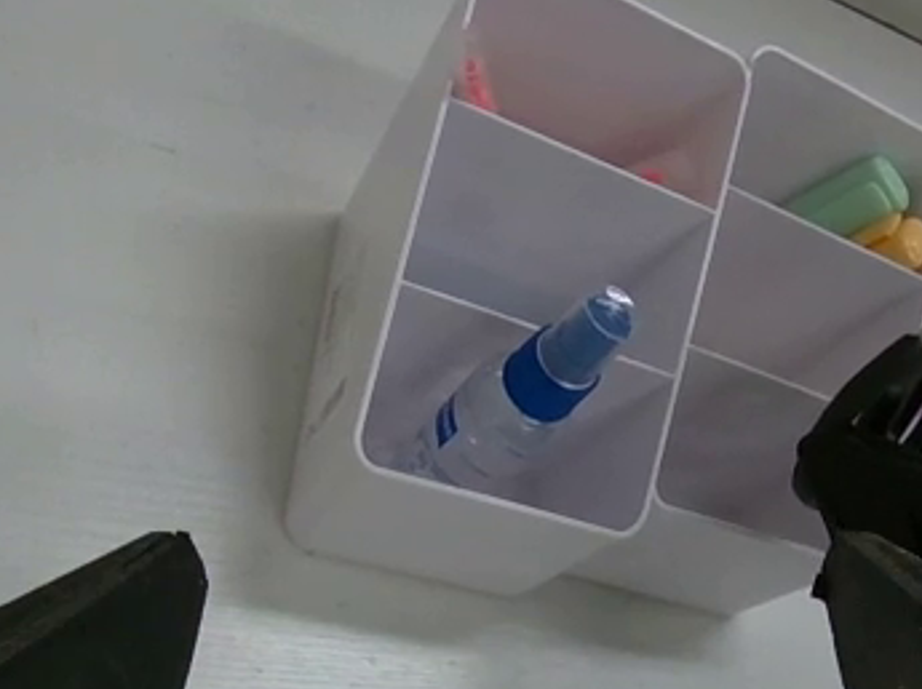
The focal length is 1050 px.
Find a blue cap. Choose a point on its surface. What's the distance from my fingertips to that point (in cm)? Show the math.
Where the fingertips would meet: at (511, 553), depth ≈ 14.9 cm
Blue cap: at (554, 369), depth ≈ 27.2 cm
Ahead = object depth − fingertip depth = 27.2 − 14.9 = 12.3 cm
Right of the fingertips ≈ 0.6 cm
Down from the fingertips ≈ -3.4 cm
Distance = √(ahead² + right² + down²) = √(12.3² + 0.6² + (-3.4)²) = 12.8 cm
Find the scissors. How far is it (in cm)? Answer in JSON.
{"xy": [904, 391], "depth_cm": 30.1}
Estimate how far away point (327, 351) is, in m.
0.347
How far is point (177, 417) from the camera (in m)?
0.334
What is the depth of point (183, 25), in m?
0.399
